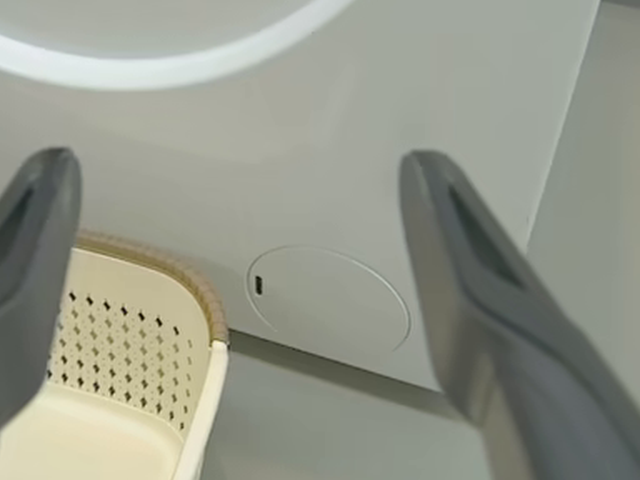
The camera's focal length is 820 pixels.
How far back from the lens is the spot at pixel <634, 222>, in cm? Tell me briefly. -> About 70.6 cm from the camera.
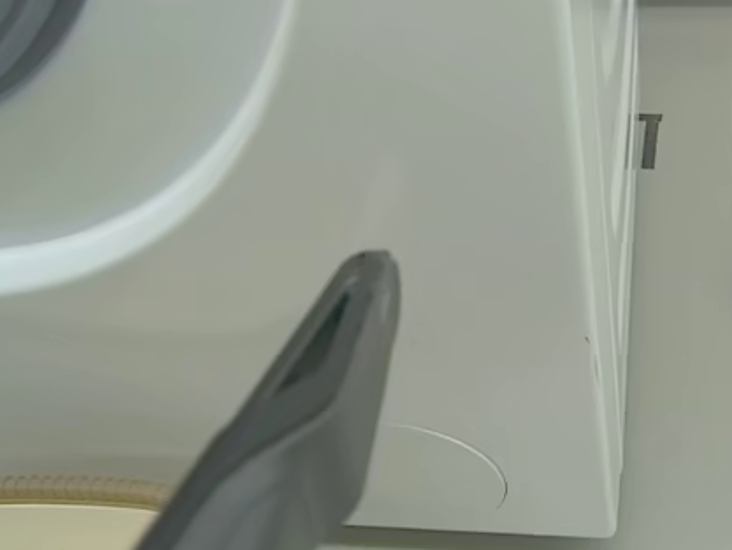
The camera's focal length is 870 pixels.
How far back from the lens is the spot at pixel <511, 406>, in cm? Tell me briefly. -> About 36.2 cm from the camera.
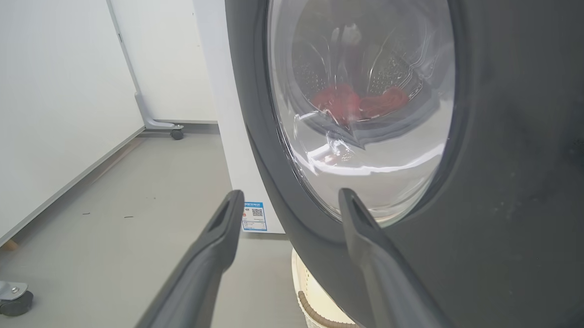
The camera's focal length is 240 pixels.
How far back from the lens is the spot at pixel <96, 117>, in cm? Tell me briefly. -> About 87.9 cm from the camera.
